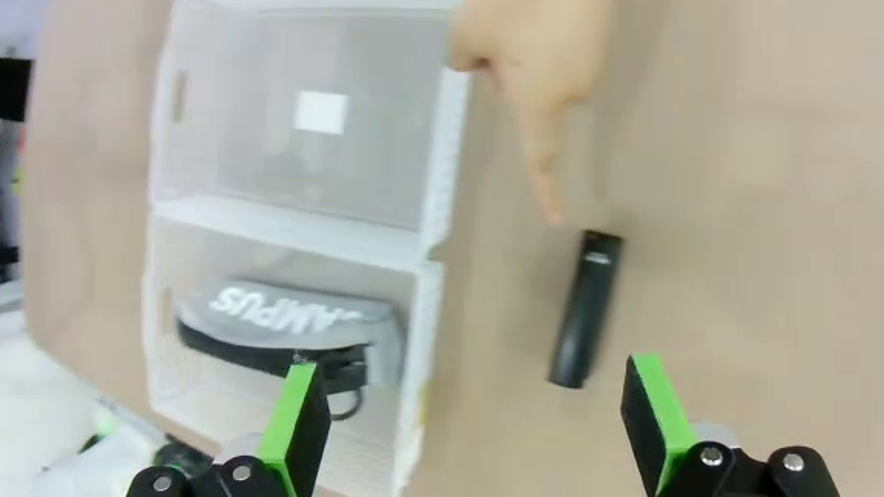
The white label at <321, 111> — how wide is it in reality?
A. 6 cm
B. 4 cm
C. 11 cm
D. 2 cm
B

